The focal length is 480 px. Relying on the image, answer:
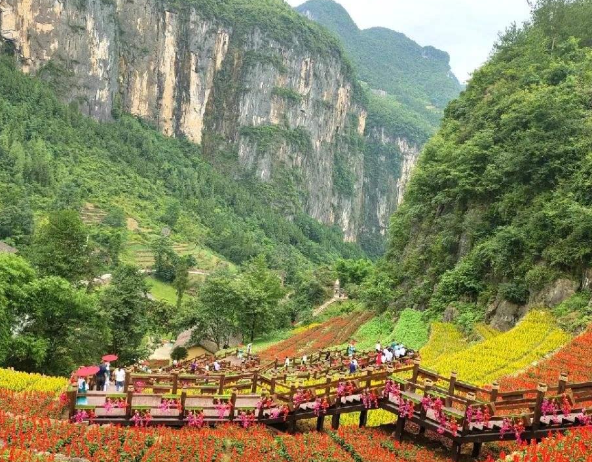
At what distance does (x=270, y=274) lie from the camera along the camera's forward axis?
46.3 m

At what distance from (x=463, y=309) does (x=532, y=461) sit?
58.9 feet

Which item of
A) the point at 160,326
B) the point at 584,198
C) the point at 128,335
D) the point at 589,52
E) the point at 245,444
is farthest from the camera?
the point at 160,326

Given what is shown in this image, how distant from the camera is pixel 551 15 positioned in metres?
42.2

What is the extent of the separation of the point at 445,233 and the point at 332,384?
22.3 meters

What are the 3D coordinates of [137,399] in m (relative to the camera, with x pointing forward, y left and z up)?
(11.23, 3.77, -4.01)

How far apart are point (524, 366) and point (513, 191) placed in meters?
14.4

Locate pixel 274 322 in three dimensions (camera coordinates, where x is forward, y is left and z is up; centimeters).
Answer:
(4222, 189, -818)

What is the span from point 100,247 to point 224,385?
4990 centimetres

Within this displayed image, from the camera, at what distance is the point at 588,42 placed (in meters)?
37.6

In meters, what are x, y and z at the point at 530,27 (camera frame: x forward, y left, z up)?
(43.44, -21.35, 18.45)

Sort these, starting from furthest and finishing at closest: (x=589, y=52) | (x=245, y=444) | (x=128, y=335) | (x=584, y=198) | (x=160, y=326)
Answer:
(x=160, y=326), (x=589, y=52), (x=128, y=335), (x=584, y=198), (x=245, y=444)

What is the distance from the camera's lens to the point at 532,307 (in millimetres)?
21153

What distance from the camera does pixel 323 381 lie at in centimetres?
1588

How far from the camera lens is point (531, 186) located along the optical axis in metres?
25.4

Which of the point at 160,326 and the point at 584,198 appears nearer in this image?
the point at 584,198

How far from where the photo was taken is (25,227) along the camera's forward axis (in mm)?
56082

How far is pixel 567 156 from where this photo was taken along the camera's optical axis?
24.2 meters

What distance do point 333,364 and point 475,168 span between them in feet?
57.5

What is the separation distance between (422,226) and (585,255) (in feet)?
55.0

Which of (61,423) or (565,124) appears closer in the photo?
(61,423)

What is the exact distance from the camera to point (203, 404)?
11.4 meters

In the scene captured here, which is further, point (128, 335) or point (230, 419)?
point (128, 335)
